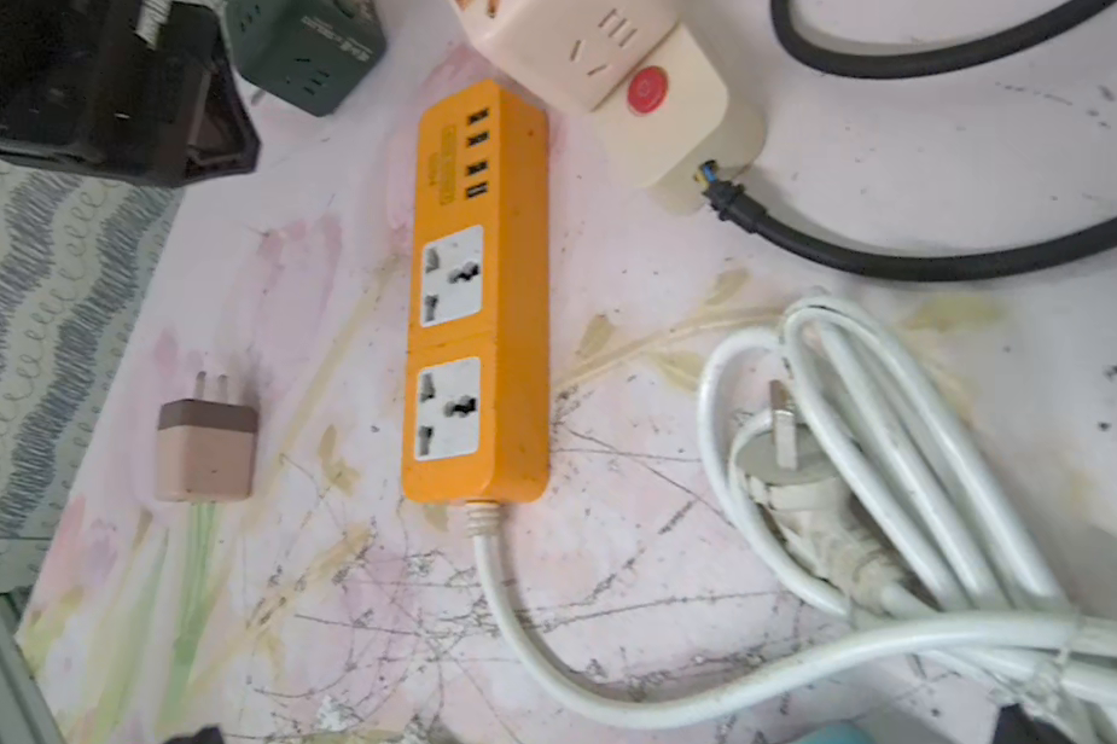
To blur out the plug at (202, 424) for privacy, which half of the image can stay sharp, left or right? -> right
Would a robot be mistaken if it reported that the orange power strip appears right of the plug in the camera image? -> no
